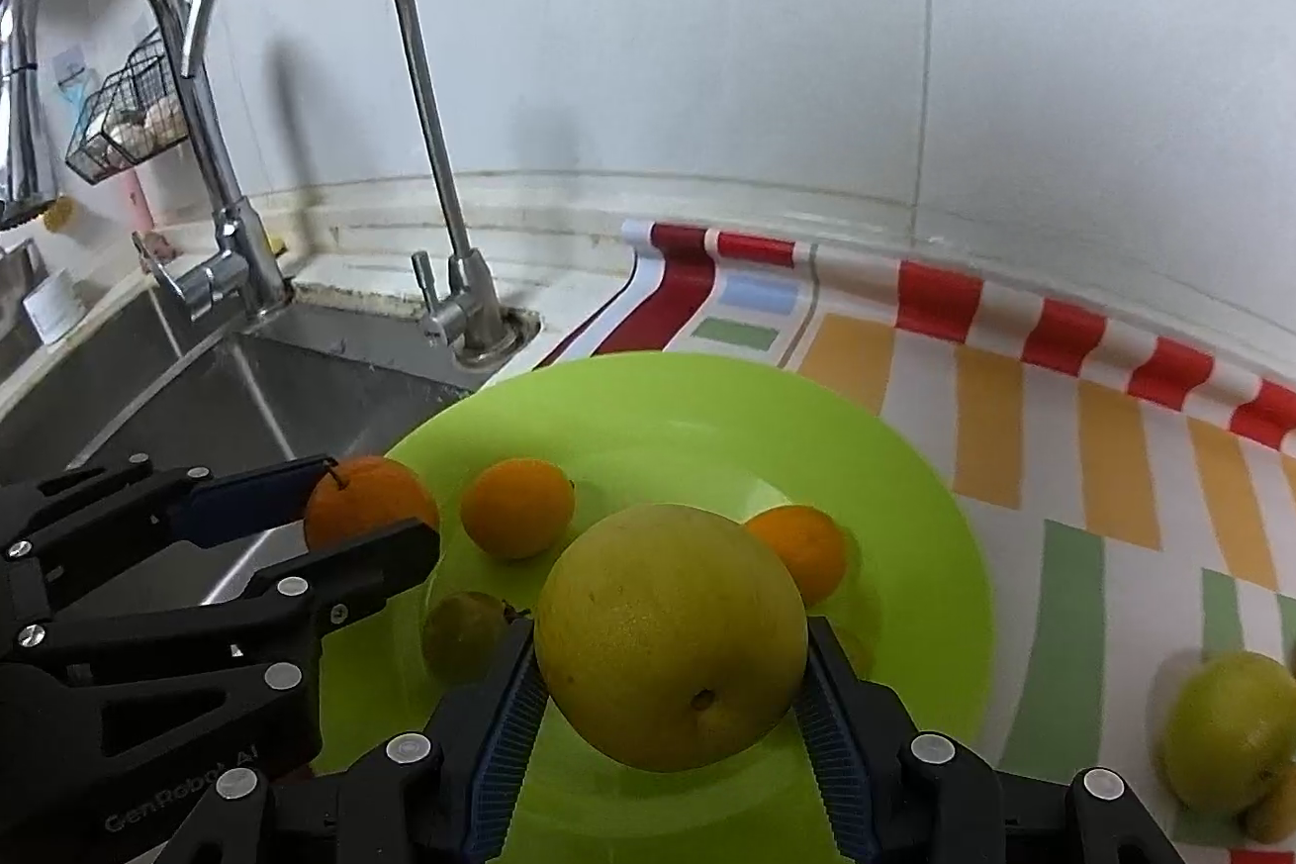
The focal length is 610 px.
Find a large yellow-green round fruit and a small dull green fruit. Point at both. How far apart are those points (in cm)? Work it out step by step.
Large yellow-green round fruit: pixel (671, 638), depth ≈ 8.8 cm
Small dull green fruit: pixel (463, 633), depth ≈ 15.3 cm
Offset in the image plane ≈ 5.9 cm
Depth offset = 15.3 - 8.8 = 6.5 cm
Straight-line distance = √(offset in the image plane² + depth offset²) = √(5.9² + 6.5²) = 8.8 cm
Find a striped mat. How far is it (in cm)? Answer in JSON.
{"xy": [1106, 460], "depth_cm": 21.9}
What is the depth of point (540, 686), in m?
0.105
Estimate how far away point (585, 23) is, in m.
0.270
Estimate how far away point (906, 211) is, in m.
0.275
